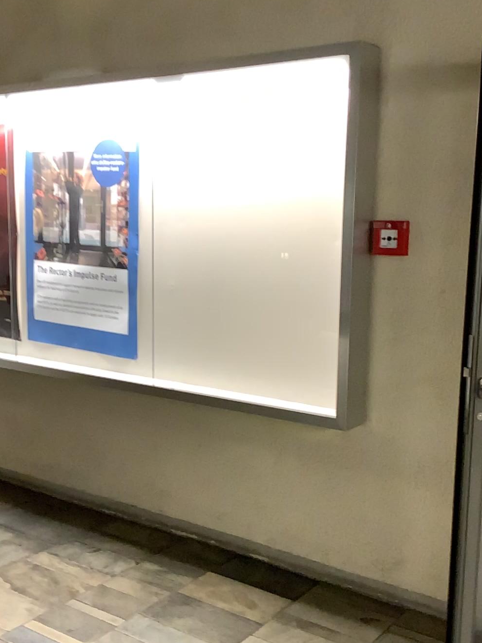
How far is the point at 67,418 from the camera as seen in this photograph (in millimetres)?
4278

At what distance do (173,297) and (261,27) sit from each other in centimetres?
127

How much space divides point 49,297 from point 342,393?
1826 millimetres

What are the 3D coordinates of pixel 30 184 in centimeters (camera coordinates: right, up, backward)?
(-112, 73, -420)

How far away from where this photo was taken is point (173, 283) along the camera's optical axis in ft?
12.1

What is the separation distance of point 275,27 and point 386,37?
52 cm

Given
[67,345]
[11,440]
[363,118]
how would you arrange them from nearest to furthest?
[363,118] → [67,345] → [11,440]

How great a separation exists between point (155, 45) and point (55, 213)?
1019 mm

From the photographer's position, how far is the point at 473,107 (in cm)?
275

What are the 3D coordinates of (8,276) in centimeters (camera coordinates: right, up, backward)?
(-130, 25, -440)

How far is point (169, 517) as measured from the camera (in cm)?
388

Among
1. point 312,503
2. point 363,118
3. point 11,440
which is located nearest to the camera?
point 363,118

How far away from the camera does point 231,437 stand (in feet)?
11.9

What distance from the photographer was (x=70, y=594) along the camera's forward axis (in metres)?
3.25

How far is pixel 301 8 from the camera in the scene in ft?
10.5

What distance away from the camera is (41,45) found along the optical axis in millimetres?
4120

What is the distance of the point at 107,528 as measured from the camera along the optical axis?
156 inches

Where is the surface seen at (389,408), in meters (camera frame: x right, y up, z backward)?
(0.60, -0.35, -3.13)

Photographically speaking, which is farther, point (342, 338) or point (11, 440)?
point (11, 440)

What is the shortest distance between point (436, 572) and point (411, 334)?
969 mm

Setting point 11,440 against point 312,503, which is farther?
point 11,440

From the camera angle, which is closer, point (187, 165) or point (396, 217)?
point (396, 217)

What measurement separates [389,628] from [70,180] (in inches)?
103
